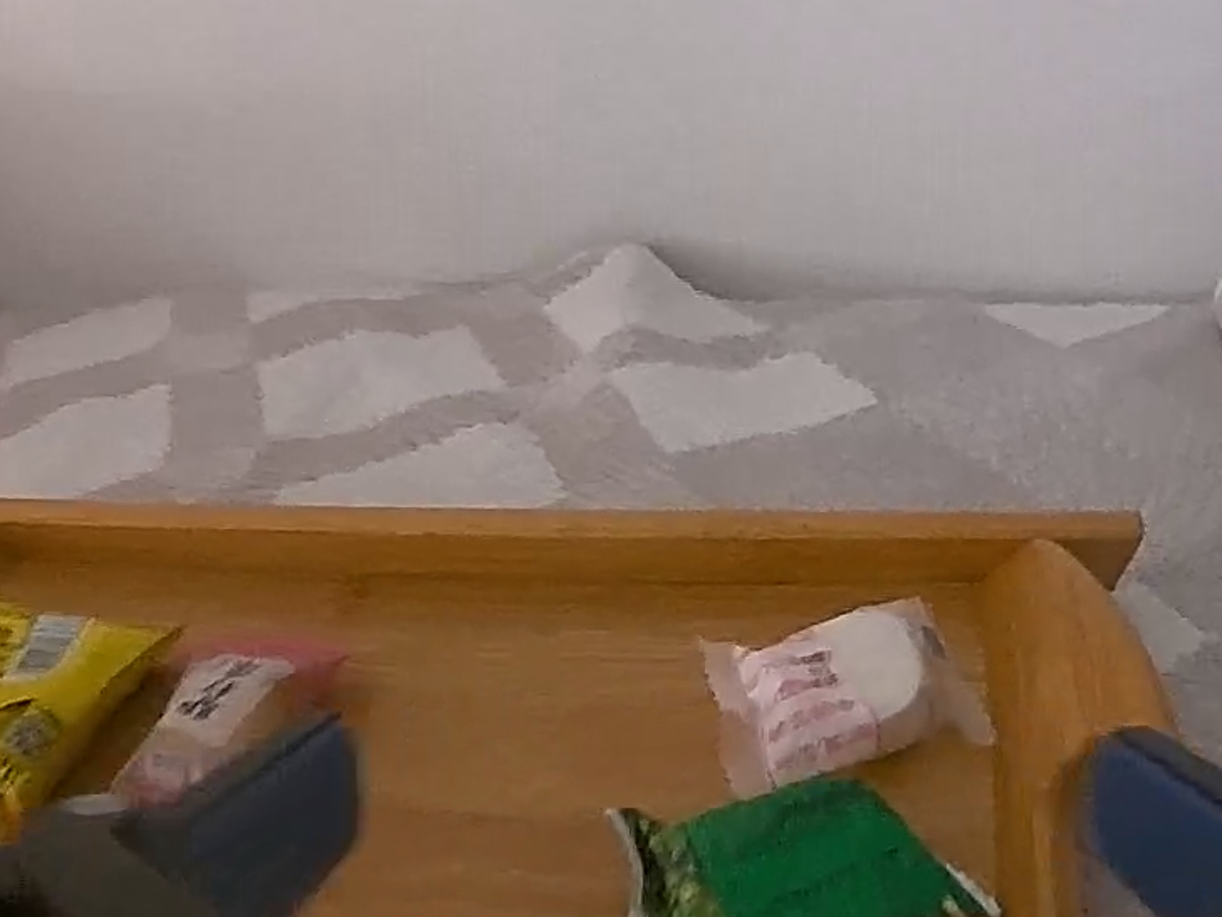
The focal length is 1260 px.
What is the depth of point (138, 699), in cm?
29.6
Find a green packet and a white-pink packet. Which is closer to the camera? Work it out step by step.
Green packet: pixel (798, 875), depth ≈ 22.3 cm
White-pink packet: pixel (833, 699), depth ≈ 26.3 cm
Comparison: 22.3 < 26.3
Closer to the camera: green packet
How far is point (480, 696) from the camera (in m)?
0.296
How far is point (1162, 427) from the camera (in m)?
0.408
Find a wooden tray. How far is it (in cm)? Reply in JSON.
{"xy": [507, 533], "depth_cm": 32.4}
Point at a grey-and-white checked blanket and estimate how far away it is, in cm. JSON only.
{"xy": [410, 400], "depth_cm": 45.5}
